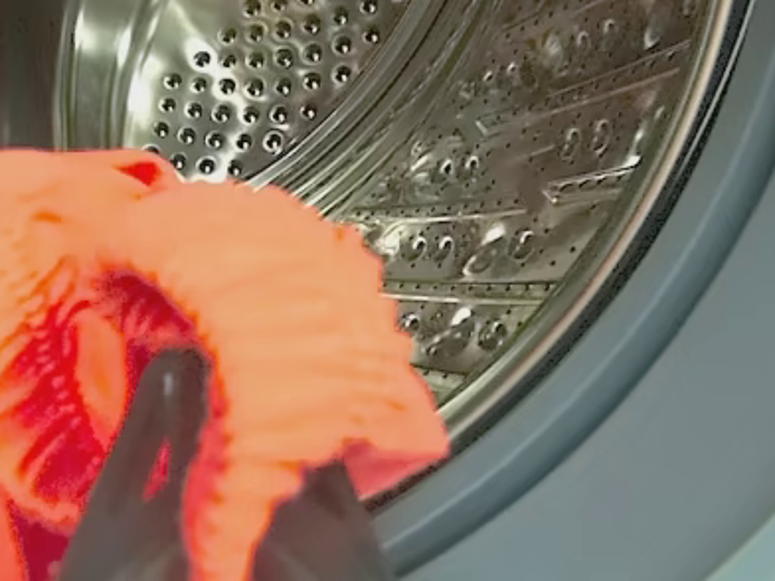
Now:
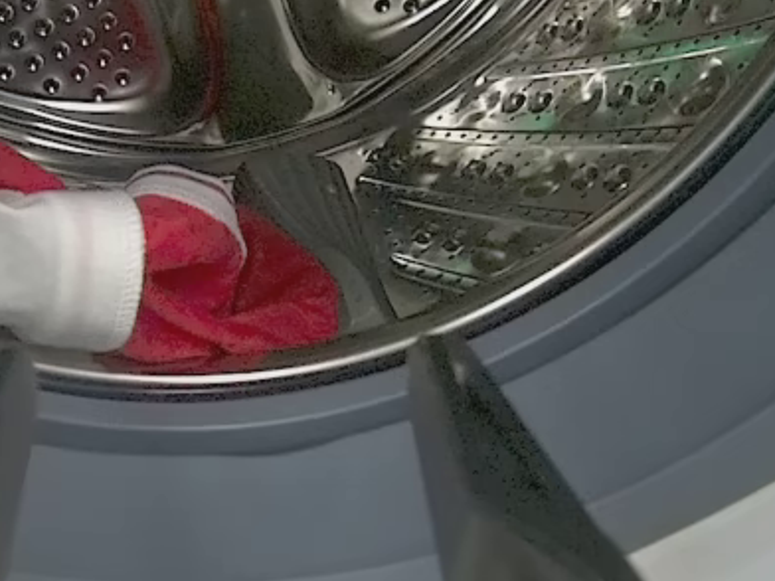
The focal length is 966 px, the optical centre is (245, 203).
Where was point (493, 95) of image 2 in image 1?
hidden
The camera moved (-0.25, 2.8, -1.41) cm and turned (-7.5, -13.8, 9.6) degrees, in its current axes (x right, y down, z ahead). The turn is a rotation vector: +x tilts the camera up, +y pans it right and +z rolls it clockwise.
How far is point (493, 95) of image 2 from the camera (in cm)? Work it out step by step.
Same point in image 1: hidden, so can't triangulate
Estimated depth: about 47.6 cm
